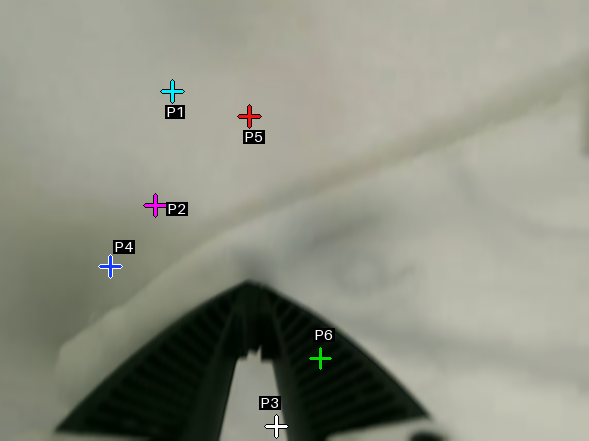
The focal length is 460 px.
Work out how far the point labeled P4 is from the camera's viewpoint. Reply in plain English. About 10.7 centimetres.
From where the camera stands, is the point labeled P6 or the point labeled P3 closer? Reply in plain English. I'd say the point labeled P6.
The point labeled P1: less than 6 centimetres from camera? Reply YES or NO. NO.
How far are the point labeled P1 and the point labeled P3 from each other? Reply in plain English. I get 9.4 centimetres.
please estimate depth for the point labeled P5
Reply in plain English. Close to 10.2 centimetres.
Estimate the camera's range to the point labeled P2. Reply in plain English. Close to 10.5 centimetres.
